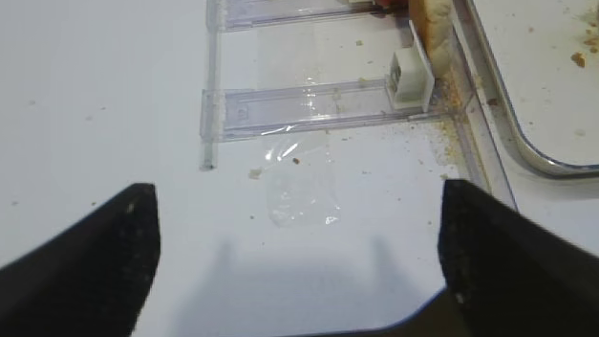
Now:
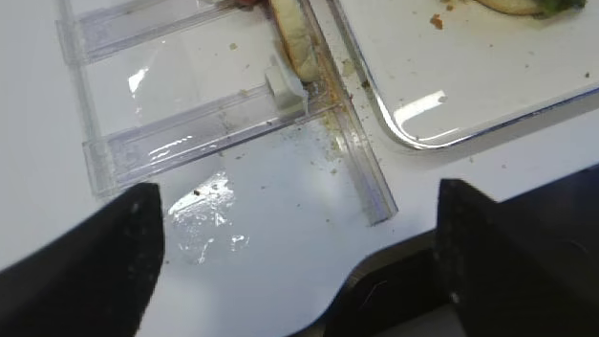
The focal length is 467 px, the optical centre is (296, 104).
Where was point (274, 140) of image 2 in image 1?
[385, 132]
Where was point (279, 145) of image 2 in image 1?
[389, 137]
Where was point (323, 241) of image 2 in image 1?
[420, 242]
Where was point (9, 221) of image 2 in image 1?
[114, 144]
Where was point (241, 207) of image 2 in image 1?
[338, 186]
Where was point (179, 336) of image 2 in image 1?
[245, 296]
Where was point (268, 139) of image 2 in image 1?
[379, 130]
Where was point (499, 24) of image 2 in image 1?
out of view
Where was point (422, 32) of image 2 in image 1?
[561, 66]
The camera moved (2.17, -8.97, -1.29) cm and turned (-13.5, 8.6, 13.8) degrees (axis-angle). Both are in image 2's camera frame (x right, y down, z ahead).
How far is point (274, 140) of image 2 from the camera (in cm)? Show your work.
Match in image 1: (385, 132)
Lens distortion: small
Corrected for the turn = (385, 132) rotated by (13.5, -8.6, -13.8) degrees = (306, 9)
Parallax in y = 9 - 140 = -131 px
Pixels from centre = 9 - 104 = -95 px
Depth = (focal length * move down - pixels from centre * move ahead) / parallax = (467 * (-8.97) - (-95) * (-1.29)) / (-131) = (-4188.99 - 122.55) / (-131) = -4311.54 / (-131) = 32.9 cm
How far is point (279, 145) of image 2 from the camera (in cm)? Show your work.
Match in image 1: (389, 137)
Lens distortion: small
Corrected for the turn = (389, 137) rotated by (13.5, -8.6, -13.8) degrees = (311, 13)
Parallax in y = 13 - 145 = -132 px
Pixels from centre = 13 - 104 = -91 px
Depth = (focal length * move down - pixels from centre * move ahead) / parallax = (467 * (-8.97) - (-91) * (-1.29)) / (-132) = (-4188.99 - 117.39) / (-132) = -4306.38 / (-132) = 32.6 cm
